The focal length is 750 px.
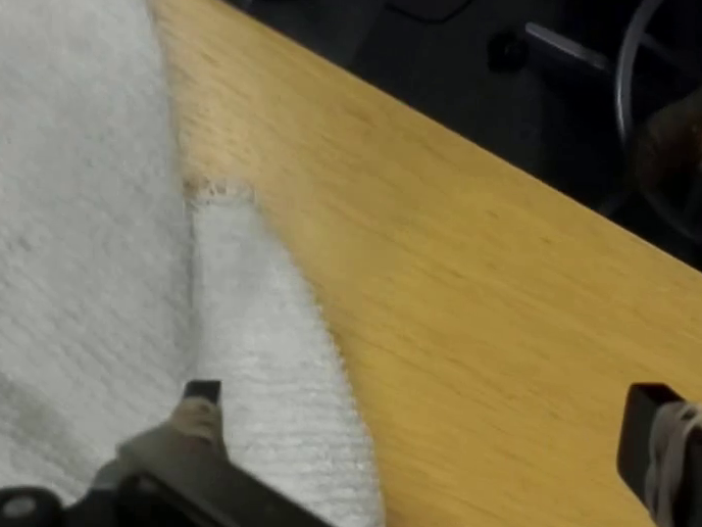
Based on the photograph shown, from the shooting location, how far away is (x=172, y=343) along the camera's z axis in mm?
238

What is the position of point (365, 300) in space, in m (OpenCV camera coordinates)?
(0.005, 0.013, 0.262)

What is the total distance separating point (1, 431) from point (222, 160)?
110mm

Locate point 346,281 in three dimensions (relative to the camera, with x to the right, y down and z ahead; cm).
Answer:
(-0.2, 0.6, 26.0)

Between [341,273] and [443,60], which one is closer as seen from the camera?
[341,273]

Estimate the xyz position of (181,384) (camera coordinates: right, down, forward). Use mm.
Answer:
(-55, 39, 238)

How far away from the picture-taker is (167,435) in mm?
118

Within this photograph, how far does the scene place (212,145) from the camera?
0.248m

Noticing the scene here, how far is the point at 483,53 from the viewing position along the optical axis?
4.412ft

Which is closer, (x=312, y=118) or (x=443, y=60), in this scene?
(x=312, y=118)

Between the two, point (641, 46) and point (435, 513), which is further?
point (641, 46)

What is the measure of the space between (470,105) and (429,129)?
1096mm

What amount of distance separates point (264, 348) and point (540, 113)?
1.214 m

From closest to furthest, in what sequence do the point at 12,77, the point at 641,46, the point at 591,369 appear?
the point at 12,77 → the point at 591,369 → the point at 641,46

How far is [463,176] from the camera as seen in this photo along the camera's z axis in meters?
0.277

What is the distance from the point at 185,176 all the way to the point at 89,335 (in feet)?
0.198

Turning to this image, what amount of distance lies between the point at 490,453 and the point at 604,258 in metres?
0.087

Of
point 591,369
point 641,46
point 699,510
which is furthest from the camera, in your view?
point 641,46

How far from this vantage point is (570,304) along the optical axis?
29.0 cm

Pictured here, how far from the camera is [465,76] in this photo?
133.5 centimetres

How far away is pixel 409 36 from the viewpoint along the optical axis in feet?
4.300

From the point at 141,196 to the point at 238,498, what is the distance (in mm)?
159

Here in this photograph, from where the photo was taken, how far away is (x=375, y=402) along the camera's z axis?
0.262 meters
